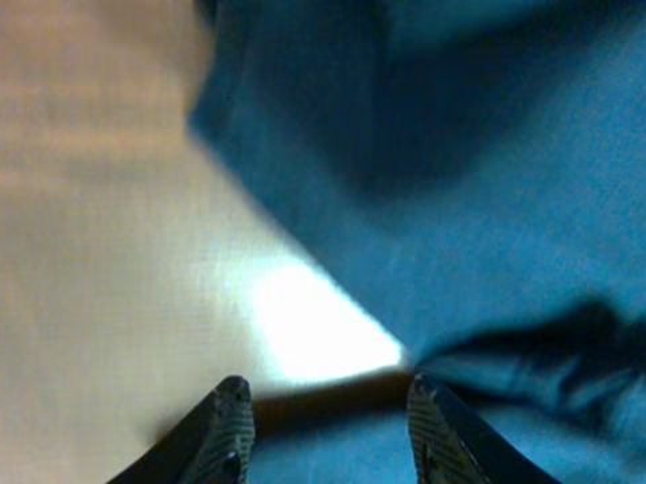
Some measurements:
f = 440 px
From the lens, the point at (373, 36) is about 143 millimeters away.
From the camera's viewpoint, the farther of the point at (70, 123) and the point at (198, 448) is the point at (70, 123).
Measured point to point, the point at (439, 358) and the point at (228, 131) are 127 millimeters apart.
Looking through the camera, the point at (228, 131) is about 154 millimeters away.
